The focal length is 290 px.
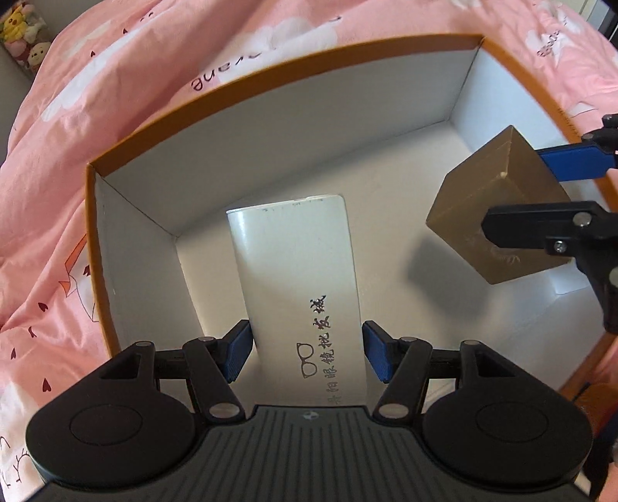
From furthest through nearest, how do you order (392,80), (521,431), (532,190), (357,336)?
(392,80)
(357,336)
(532,190)
(521,431)

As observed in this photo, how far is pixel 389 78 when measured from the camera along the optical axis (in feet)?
0.555

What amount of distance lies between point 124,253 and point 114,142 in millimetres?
181

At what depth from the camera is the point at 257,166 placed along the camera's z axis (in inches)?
7.93

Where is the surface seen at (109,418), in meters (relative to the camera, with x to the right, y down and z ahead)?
(-0.046, 0.037, 0.046)

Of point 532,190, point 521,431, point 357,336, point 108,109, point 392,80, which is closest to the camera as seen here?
point 521,431

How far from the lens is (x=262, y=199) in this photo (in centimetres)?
23.1

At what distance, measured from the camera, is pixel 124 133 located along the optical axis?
9.40 inches

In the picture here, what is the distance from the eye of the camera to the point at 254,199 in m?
0.230

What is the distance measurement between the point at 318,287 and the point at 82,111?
0.289m

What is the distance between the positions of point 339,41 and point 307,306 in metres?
0.242

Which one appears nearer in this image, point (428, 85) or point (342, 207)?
point (342, 207)

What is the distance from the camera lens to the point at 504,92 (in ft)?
0.522

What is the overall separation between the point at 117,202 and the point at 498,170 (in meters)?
0.204

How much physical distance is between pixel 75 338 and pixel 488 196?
1.014 feet

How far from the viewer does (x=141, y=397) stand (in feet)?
0.185

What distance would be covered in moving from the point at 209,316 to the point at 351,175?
0.164m

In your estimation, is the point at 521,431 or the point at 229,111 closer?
the point at 521,431

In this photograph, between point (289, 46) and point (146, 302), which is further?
point (289, 46)

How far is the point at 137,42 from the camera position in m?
0.190

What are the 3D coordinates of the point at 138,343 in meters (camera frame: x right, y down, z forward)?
(-0.064, 0.032, 0.090)

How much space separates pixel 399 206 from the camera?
22.8cm

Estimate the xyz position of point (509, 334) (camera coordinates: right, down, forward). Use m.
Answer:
(0.166, 0.064, 0.191)
